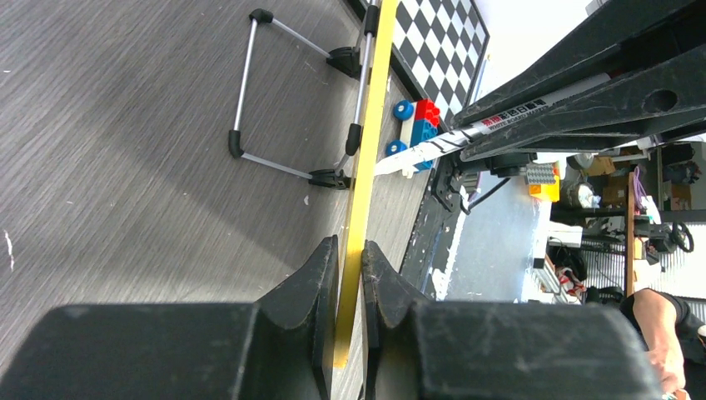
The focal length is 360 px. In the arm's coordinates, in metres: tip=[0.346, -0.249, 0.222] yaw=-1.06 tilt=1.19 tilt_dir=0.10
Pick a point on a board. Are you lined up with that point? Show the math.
Board: at (364, 162)
Where the gripper would land if lowered straight down: (171, 249)
Gap right in the image ≈ -0.008 m, after correcting for the viewing angle (in raw pixels, the point is right of the landing spot)
Gap up in the image ≈ 0.030 m
Image right, in the arm's axes = (cos(yaw), sin(yaw)) = (cos(-1.06), sin(-1.06)) = (0.489, -0.872)
Image up, in the arm's axes = (-sin(yaw), cos(yaw)) = (0.872, 0.489)
Move = gap right · image right + gap up · image up = -0.008 · (0.489, -0.872) + 0.030 · (0.872, 0.489) = (0.022, 0.022) m
Target = tip + move = (0.346, -0.249) + (0.022, 0.022) = (0.368, -0.227) m
Length of the move = √(0.022² + 0.022²) = 0.031 m
Lined up (within 0.02 m)? 0.031 ≥ 0.02, so no
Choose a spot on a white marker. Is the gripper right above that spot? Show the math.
White marker: at (449, 142)
Where the gripper would land if lowered straight down: (171, 249)
Gap right in the image ≈ 0.051 m
Gap up in the image ≈ 0.050 m
Image right, in the arm's axes = (cos(yaw), sin(yaw)) = (cos(-1.06), sin(-1.06)) = (0.489, -0.872)
Image up, in the arm's axes = (-sin(yaw), cos(yaw)) = (0.872, 0.489)
Move = gap right · image right + gap up · image up = 0.051 · (0.489, -0.872) + 0.050 · (0.872, 0.489) = (0.069, -0.020) m
Target = tip + move = (0.346, -0.249) + (0.069, -0.020) = (0.415, -0.269) m
Length of the move = √(0.069² + (-0.020)²) = 0.072 m
Lined up (within 0.02 m)? 0.072 ≥ 0.02, so no
